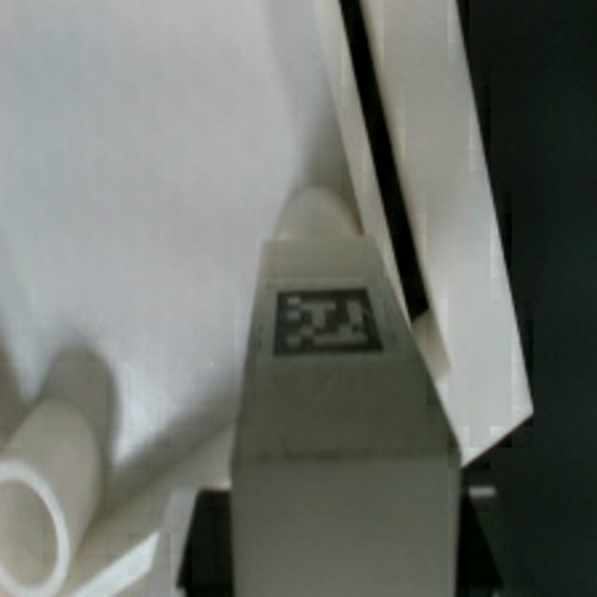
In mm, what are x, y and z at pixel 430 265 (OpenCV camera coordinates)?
(37, -5, 123)

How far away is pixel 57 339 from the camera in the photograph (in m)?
0.160

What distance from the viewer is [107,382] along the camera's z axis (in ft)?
0.532

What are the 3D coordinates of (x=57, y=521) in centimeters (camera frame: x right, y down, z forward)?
(-8.3, 4.3, 14.2)

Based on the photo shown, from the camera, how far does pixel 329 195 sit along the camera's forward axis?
14.2cm

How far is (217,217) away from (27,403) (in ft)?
0.290

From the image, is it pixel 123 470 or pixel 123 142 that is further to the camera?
pixel 123 470

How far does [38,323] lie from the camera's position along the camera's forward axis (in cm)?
15.9

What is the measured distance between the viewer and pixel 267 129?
143mm

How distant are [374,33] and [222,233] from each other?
66 mm

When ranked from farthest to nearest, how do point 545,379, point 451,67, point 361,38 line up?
point 545,379
point 361,38
point 451,67

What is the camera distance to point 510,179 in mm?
144

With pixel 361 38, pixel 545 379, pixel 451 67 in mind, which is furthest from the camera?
pixel 545 379

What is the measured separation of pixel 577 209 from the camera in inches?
5.72

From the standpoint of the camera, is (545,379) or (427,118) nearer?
(427,118)

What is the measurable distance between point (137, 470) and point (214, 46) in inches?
3.85

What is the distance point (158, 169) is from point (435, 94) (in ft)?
0.302

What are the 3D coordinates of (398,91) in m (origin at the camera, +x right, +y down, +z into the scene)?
(0.026, -0.031, 0.114)

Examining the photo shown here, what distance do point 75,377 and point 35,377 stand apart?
0.016m

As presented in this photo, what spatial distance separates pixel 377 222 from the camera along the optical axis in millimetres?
132

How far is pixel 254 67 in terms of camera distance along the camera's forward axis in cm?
13.9

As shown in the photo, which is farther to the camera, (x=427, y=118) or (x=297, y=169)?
(x=297, y=169)

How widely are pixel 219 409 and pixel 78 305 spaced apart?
0.056 meters
